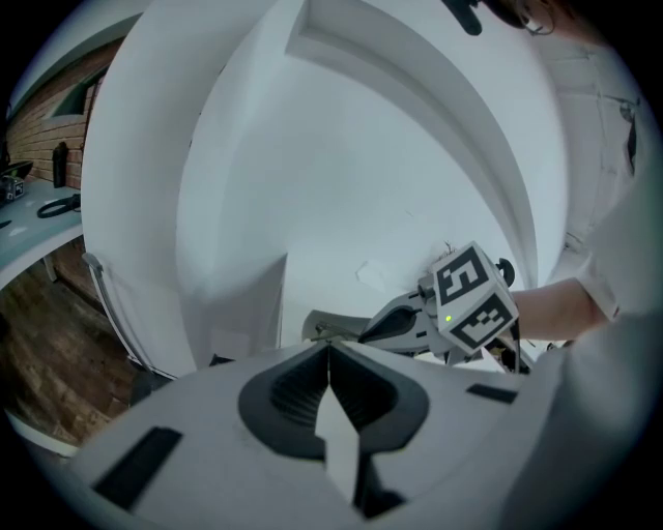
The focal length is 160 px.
Operator: Need depth of the surface at 280,262 from the camera. Report lengths in cm. Leave out the unit.
Robot: 49.3
Operator: which is nearer, the case at 322,327 or the surface at 219,255
Robot: case at 322,327
Operator: Find the depth of the surface at 364,137. Report lengths in cm. Leave out the unit.
Robot: 36.6
Operator: depth of the surface at 217,188
Report lengths in cm. Leave out the unit.
Robot: 31.3
Operator: Which one's nearer, the surface at 272,143 or the surface at 421,173?
Robot: surface at 272,143
